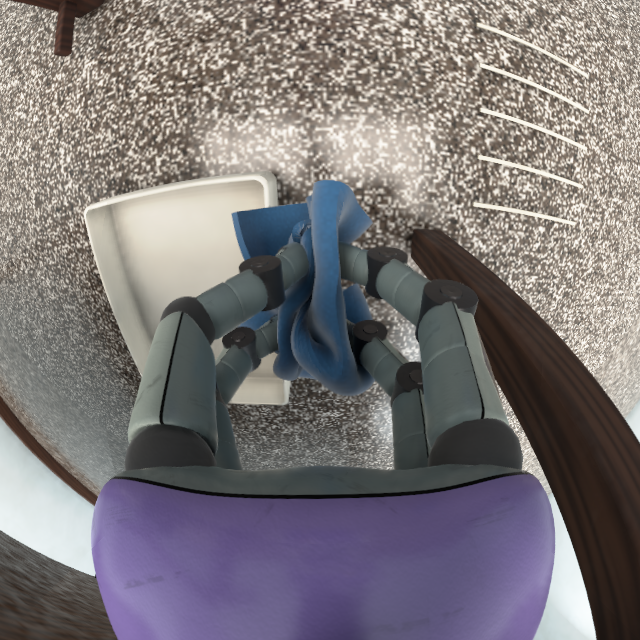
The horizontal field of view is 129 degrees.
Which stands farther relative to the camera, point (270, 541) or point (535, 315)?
point (535, 315)

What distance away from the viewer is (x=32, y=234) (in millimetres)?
453

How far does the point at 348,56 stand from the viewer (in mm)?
323

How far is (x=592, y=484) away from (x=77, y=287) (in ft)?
3.070

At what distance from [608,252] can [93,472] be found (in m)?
2.665

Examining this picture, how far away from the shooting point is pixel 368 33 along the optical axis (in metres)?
0.295

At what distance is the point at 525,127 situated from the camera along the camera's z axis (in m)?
0.361

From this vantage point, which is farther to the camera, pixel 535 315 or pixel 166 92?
pixel 166 92

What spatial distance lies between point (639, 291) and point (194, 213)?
1368mm

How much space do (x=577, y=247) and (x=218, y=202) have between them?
823mm

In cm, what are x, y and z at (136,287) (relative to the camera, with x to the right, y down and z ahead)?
(-41.1, -7.3, 54.5)

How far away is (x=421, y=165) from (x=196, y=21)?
1.616 ft

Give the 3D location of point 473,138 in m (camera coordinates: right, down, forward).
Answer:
(0.278, -0.328, 0.391)

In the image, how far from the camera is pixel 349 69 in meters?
0.337

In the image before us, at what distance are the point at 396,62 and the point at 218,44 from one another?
30.2 centimetres

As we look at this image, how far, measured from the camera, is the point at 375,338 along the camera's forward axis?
121 millimetres

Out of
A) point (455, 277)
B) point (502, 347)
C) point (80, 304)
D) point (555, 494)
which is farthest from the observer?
point (80, 304)

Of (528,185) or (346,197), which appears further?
(528,185)

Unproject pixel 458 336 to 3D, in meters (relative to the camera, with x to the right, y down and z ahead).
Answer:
(0.033, 0.004, 0.062)

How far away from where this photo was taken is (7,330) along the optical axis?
62.5cm

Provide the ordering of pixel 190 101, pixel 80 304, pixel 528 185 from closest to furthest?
pixel 190 101, pixel 528 185, pixel 80 304

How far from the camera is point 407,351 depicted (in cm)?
65.5

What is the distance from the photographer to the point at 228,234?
1.611 ft
